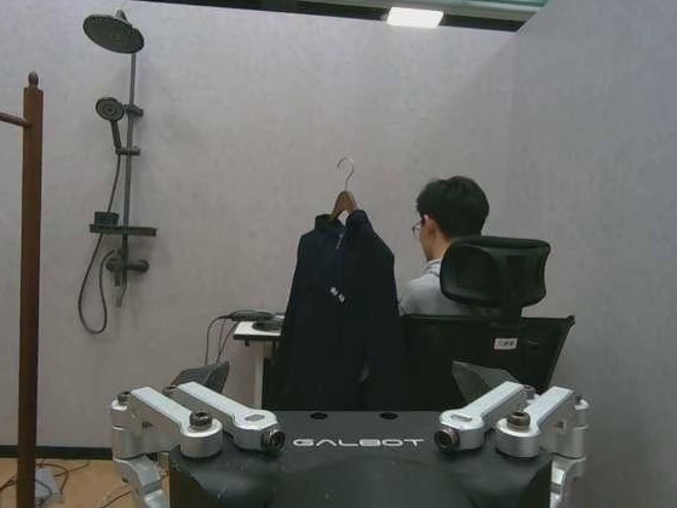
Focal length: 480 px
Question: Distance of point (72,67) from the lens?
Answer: 2.188 meters.

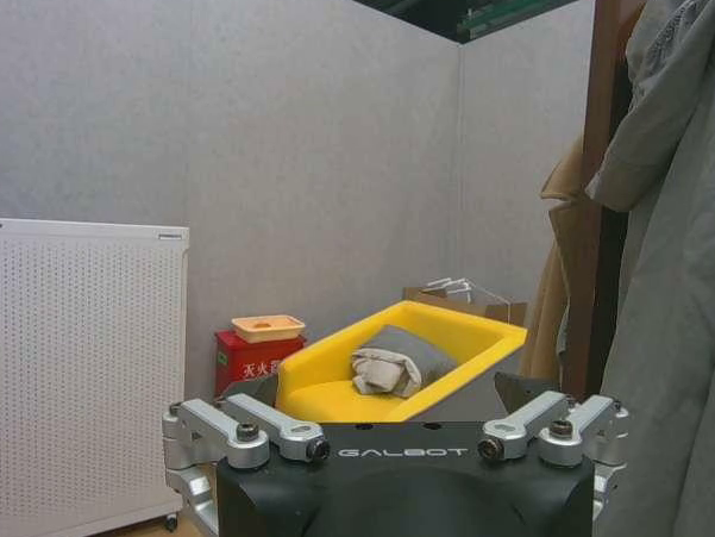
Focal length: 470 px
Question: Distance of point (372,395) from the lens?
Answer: 1.893 meters.

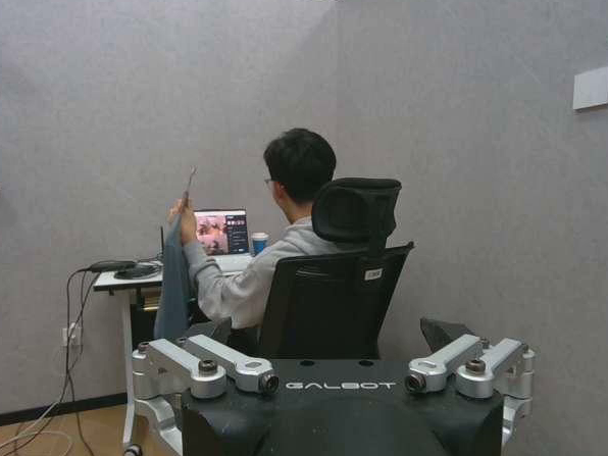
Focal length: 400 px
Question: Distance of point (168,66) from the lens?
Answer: 2.036 meters.

